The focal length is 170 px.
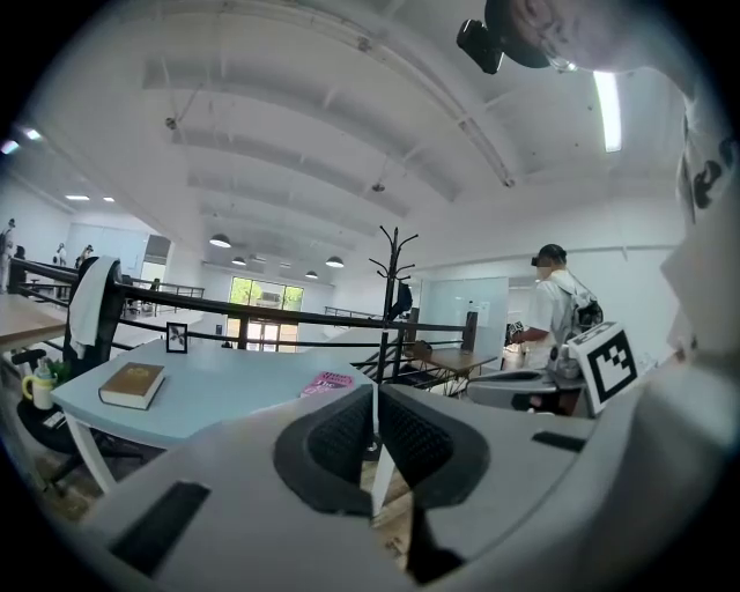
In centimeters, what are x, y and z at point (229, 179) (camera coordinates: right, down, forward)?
(-350.4, -286.6, 306.5)

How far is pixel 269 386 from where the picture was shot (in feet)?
1.927

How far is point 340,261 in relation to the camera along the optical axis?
4852mm

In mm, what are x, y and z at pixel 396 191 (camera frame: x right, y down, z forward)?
(520, -2371, 3554)

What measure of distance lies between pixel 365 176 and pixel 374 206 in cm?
98.5

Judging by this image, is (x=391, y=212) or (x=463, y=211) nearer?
(x=463, y=211)

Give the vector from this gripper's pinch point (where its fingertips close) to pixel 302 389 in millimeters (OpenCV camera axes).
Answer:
(-295, 324, 524)

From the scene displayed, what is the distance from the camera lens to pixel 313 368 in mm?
895

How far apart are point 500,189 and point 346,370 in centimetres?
373.7

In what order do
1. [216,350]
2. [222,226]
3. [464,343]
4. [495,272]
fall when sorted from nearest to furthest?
[216,350] → [464,343] → [495,272] → [222,226]

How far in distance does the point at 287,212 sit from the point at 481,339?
6.392 meters

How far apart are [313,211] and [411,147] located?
3.154m

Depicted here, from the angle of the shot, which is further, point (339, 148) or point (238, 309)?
point (339, 148)

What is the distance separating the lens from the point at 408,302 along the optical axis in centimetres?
118.9

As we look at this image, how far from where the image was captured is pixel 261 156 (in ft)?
8.177

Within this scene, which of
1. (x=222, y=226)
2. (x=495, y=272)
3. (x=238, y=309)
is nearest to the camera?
(x=238, y=309)

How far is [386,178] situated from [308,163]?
1639 mm

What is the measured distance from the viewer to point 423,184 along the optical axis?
10.225ft

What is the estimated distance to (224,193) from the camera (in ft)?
10.780

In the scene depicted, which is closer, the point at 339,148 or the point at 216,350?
the point at 216,350

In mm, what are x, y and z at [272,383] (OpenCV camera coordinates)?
(-416, 359, 620)

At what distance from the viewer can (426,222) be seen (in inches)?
153.24

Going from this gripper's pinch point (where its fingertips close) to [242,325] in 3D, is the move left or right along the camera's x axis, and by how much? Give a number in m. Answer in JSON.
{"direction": "left", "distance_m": 0.887}

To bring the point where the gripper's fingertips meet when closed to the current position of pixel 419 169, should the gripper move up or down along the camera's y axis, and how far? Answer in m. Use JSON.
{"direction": "up", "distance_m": 2.305}

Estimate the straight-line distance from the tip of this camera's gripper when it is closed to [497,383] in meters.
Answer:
0.149

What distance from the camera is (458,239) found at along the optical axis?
3161 millimetres

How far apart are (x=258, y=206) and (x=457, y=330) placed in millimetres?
5647
